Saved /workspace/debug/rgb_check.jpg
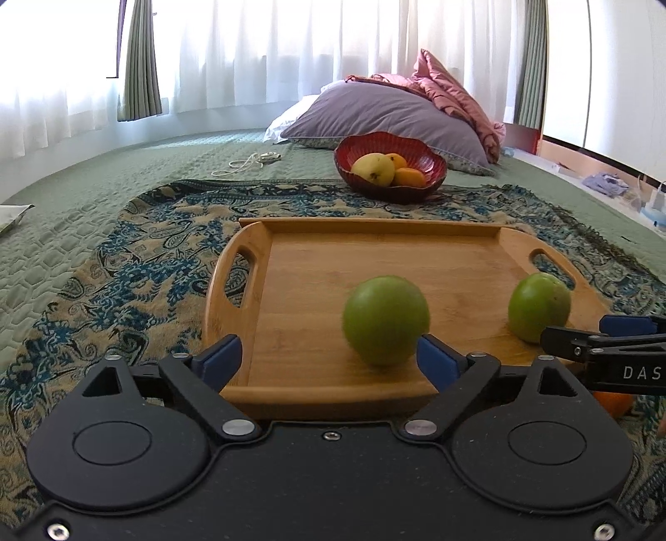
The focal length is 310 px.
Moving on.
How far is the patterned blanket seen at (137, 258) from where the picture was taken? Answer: 31.5 centimetres
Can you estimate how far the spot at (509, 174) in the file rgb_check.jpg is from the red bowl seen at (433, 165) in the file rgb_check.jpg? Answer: 46.0 centimetres
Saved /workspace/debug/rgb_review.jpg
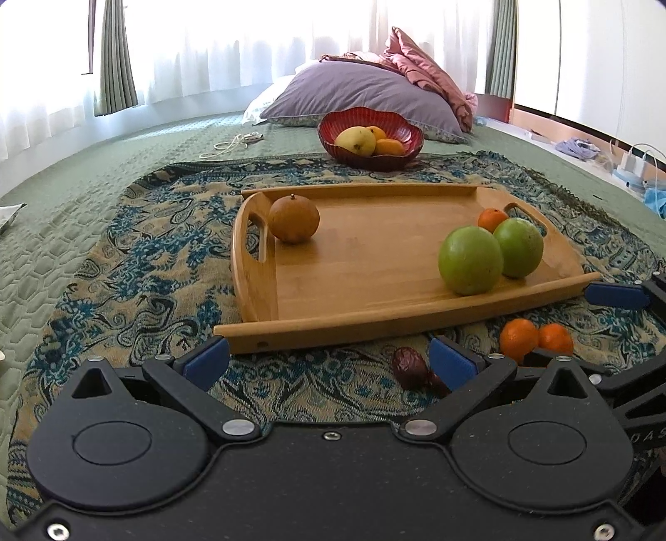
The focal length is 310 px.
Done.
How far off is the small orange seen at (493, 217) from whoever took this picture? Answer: 31.9 centimetres
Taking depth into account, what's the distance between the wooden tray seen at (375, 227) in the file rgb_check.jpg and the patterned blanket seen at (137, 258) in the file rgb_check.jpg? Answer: 29.0 centimetres
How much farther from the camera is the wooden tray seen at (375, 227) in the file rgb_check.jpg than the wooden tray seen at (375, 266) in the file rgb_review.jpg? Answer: 8.9 centimetres
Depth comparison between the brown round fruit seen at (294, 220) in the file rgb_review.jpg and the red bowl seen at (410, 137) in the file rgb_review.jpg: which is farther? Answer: the red bowl
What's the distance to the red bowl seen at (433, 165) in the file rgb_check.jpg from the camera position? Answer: 57.2 centimetres
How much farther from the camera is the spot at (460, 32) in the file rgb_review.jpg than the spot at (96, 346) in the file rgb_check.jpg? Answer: 111.2 centimetres
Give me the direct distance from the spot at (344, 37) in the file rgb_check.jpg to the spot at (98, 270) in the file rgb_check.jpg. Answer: 154.4 centimetres
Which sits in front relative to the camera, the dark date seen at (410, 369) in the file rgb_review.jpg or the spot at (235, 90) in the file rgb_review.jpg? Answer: the dark date seen at (410, 369) in the file rgb_review.jpg
